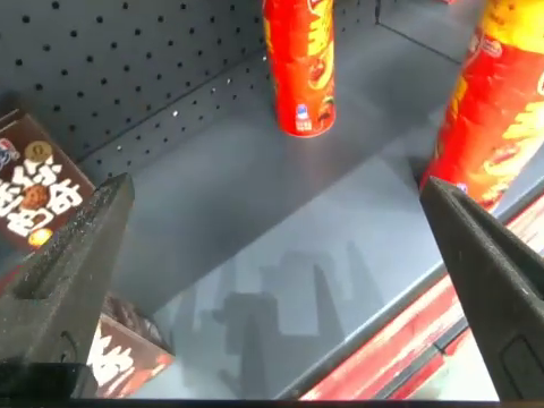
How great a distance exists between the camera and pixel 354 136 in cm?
41.3

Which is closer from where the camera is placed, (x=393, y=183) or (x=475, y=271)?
(x=475, y=271)

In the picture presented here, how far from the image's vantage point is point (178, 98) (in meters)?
0.407

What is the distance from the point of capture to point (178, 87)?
0.396 meters

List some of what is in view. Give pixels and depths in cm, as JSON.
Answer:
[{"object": "red lip", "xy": [418, 329], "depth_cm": 32.0}]

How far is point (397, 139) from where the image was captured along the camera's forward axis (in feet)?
1.325

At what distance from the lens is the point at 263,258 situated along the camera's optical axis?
1.141 ft

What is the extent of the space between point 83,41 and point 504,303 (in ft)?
1.145

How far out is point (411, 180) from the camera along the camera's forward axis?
0.374 metres

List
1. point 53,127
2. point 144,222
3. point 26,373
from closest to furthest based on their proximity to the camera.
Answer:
point 26,373 < point 53,127 < point 144,222

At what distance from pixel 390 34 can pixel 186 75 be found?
28.7 cm

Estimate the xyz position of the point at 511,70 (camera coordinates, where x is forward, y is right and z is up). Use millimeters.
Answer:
(220, 136, 76)

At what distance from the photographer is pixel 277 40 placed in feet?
1.074

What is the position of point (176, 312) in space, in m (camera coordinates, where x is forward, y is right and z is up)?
(0.329, -0.086, -0.098)

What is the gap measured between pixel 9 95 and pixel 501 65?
363 millimetres

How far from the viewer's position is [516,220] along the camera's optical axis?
0.339m

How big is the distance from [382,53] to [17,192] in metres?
0.442
